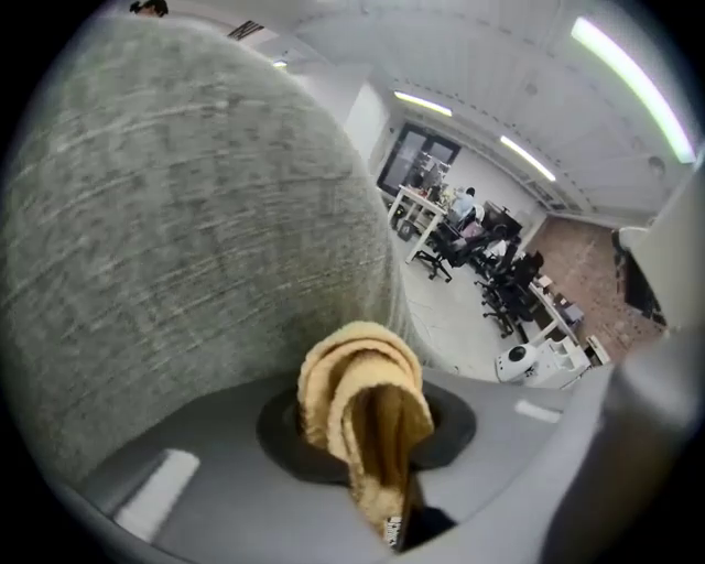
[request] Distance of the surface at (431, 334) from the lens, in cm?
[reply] 124.1 centimeters
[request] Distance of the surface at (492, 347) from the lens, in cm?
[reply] 149.1 centimeters
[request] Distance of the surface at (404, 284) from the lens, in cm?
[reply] 164.5 centimeters
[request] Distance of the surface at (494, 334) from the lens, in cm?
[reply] 174.0 centimeters
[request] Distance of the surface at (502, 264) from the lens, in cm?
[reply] 233.7 centimeters
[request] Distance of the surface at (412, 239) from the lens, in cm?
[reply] 297.8 centimeters
